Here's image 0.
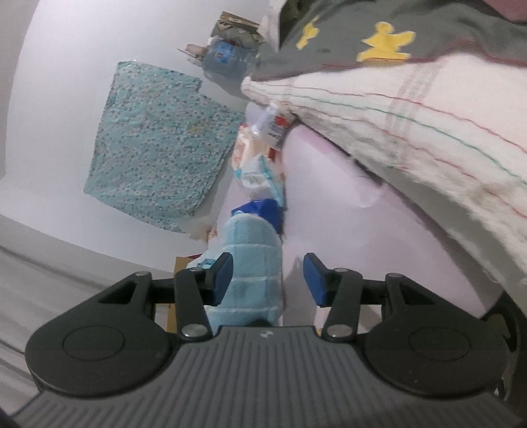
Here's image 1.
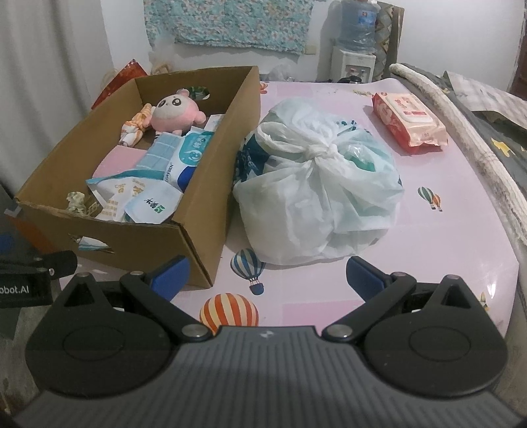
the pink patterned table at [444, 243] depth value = 0.32 meters
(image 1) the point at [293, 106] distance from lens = 0.31 meters
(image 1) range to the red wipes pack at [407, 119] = 0.44 meters
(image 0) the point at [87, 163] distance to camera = 1.78 meters
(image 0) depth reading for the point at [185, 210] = 2.13 meters
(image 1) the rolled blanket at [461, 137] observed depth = 0.43 meters
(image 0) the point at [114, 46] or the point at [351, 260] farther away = The point at [114, 46]
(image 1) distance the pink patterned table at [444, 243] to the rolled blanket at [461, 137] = 0.30 meters
